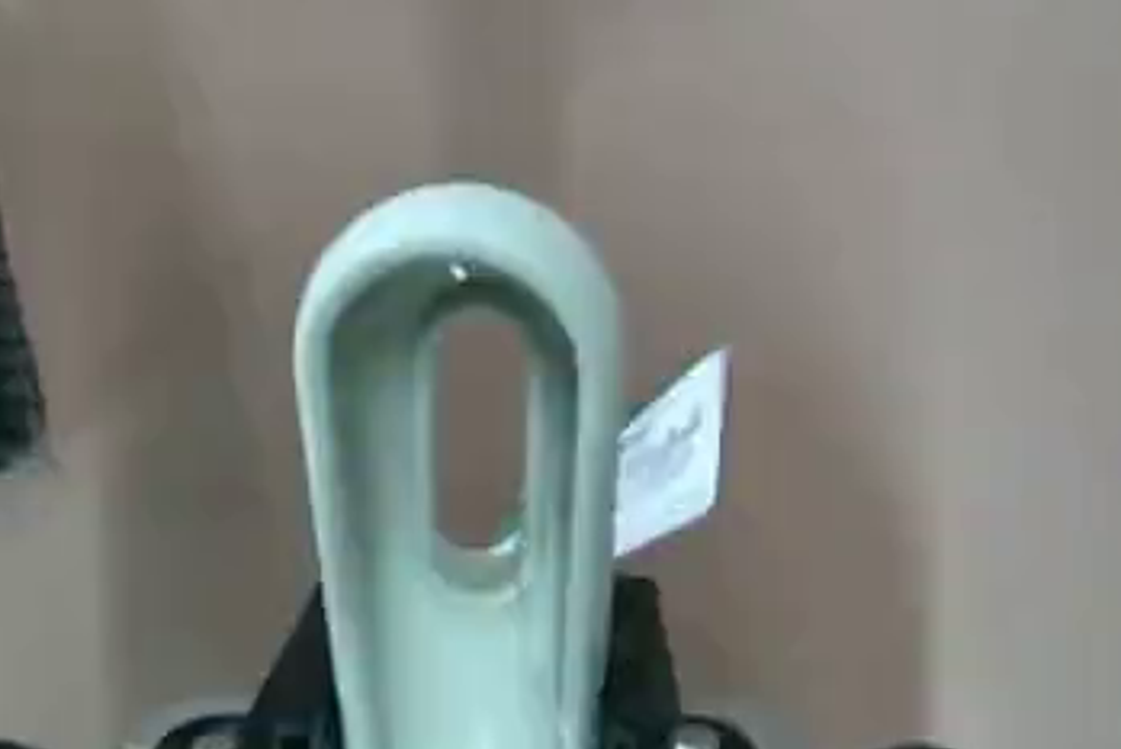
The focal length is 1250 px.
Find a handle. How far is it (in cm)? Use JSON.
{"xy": [470, 654], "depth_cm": 15.4}
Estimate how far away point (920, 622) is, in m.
0.350
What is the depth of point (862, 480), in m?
0.346
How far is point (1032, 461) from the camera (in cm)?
33.8
